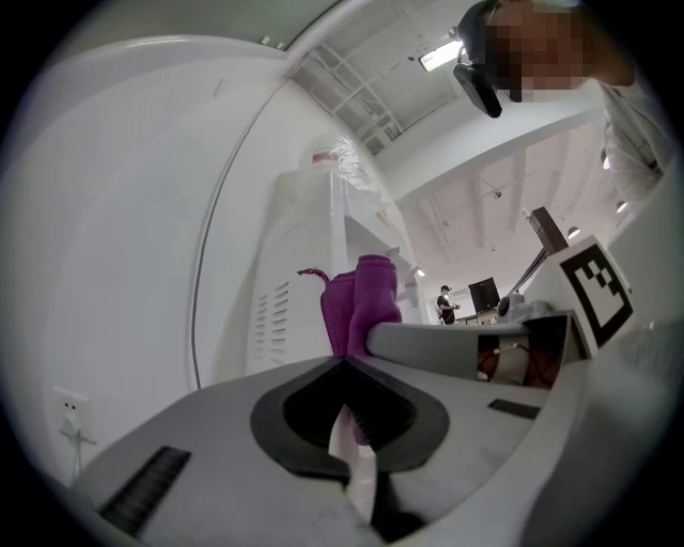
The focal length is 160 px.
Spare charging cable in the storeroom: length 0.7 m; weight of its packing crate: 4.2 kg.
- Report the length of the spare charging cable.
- The spare charging cable is 0.7 m long.
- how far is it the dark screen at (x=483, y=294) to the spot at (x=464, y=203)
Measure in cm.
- 247.0cm
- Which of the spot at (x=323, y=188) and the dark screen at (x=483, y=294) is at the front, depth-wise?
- the spot at (x=323, y=188)
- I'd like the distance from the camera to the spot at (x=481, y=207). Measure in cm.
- 316.3cm
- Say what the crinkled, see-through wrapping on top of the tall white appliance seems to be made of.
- It seems to be made of clear plastic film.
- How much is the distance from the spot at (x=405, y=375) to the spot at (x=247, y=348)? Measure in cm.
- 33.8cm
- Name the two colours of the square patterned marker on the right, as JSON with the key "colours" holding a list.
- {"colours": ["black", "white"]}
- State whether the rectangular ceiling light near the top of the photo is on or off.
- switched on
